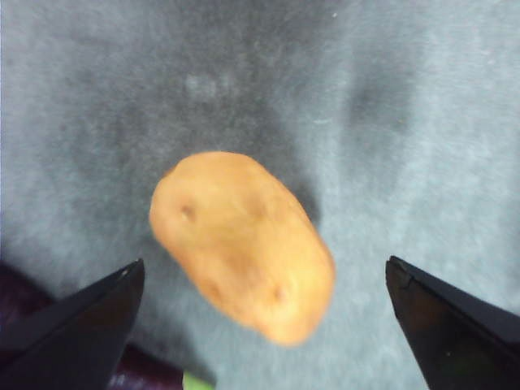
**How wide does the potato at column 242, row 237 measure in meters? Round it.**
About 0.06 m, judging by the image.

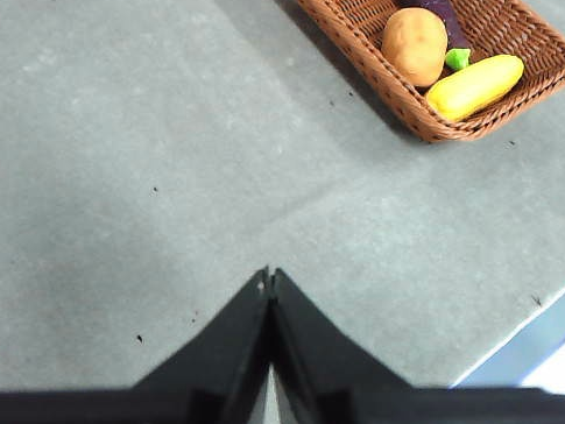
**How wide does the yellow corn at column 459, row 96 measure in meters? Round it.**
About 0.04 m, judging by the image.

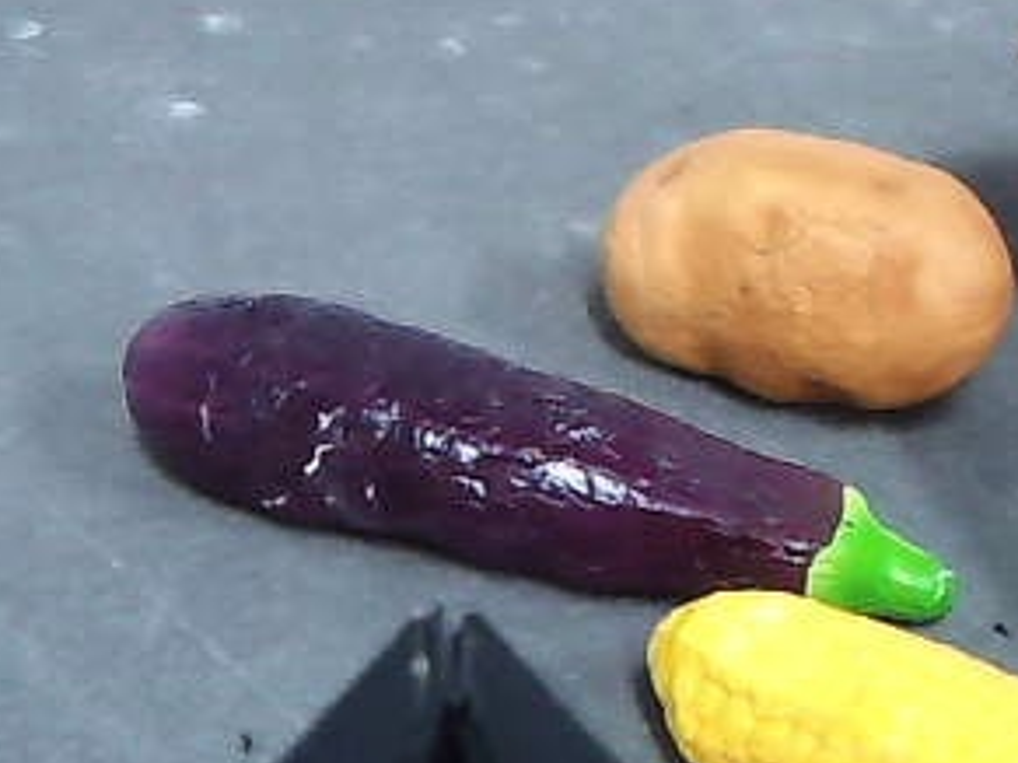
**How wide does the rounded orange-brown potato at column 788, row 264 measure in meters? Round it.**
About 0.06 m, judging by the image.

